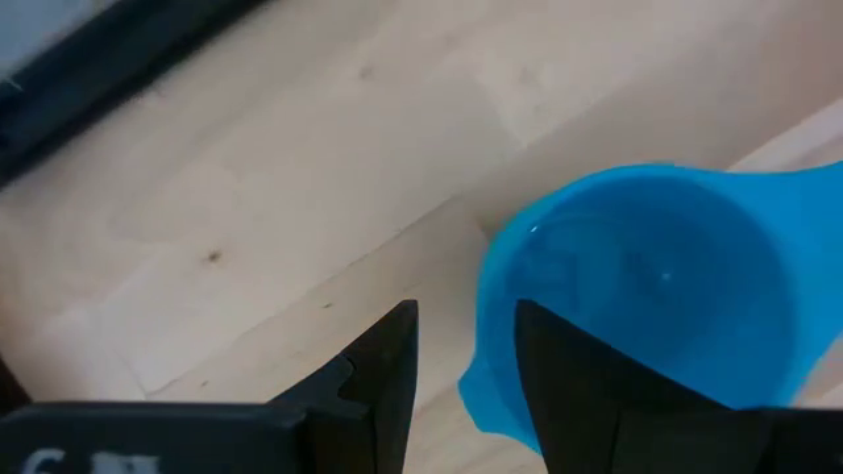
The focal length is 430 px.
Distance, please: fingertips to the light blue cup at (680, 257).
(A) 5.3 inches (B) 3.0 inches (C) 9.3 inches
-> (B) 3.0 inches
